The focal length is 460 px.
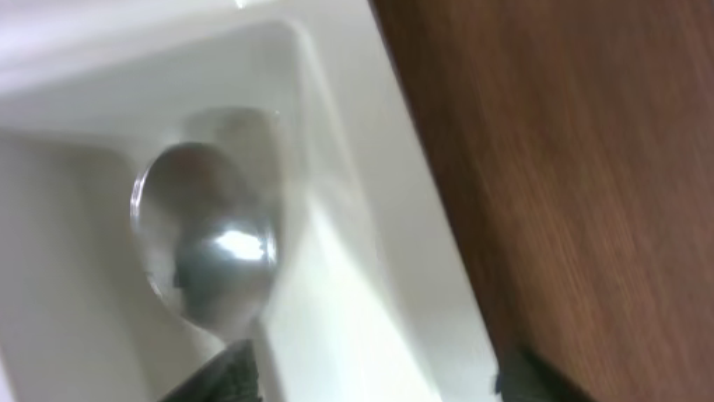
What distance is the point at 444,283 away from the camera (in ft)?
0.42

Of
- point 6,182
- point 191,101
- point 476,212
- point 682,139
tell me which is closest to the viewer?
point 6,182

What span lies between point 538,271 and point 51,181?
179 mm

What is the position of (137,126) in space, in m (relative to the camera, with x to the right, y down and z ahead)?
(-0.071, -0.024, 0.151)

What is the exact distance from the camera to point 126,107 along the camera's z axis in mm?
142

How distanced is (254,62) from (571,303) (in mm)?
157

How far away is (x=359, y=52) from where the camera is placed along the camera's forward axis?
0.13 m

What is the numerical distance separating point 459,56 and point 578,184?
7.6cm

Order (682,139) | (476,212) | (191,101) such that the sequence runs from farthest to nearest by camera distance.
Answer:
(682,139) > (476,212) > (191,101)

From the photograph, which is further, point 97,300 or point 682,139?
point 682,139

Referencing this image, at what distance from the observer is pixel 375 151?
12.9cm

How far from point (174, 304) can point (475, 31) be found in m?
0.16

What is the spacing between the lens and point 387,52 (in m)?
0.13

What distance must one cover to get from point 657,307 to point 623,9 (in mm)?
139

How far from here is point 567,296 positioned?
0.617ft

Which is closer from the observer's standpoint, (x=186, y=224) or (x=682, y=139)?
(x=186, y=224)

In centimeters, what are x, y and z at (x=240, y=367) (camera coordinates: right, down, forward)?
(-2.2, 3.1, 8.6)

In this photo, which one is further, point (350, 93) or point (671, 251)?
point (671, 251)

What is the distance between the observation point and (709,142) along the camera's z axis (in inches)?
8.18

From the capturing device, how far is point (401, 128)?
130 millimetres

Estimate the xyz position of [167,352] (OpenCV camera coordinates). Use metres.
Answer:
(-0.064, 0.051, 0.157)

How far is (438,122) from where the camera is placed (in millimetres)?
186

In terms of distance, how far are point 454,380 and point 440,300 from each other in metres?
0.02
